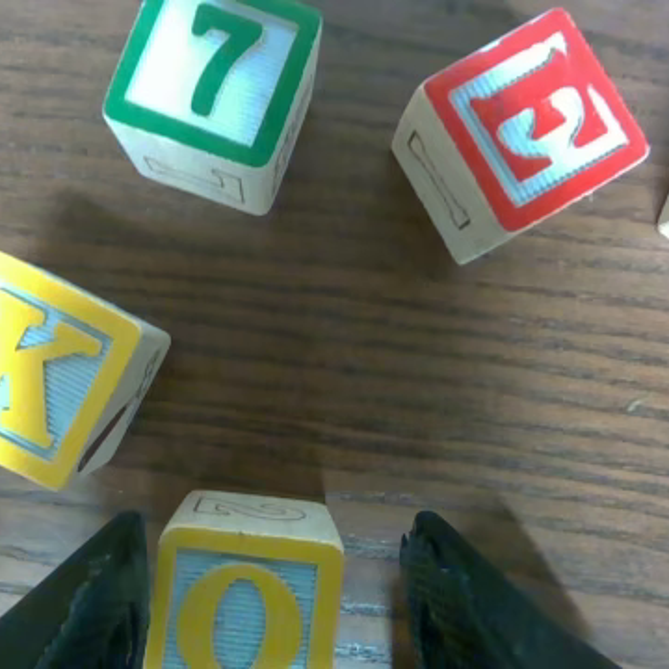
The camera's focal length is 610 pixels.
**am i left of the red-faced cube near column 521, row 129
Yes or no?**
Yes

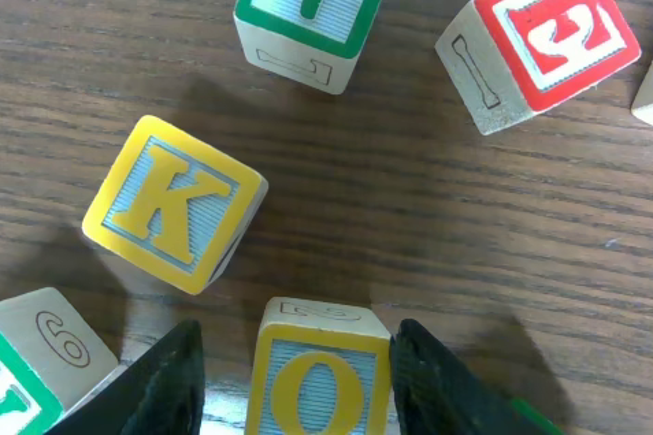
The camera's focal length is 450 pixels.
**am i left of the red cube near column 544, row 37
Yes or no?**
Yes

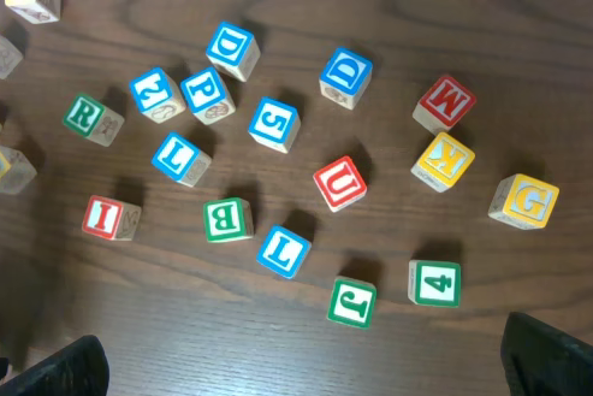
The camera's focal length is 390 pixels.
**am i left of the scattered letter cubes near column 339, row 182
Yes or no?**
Yes

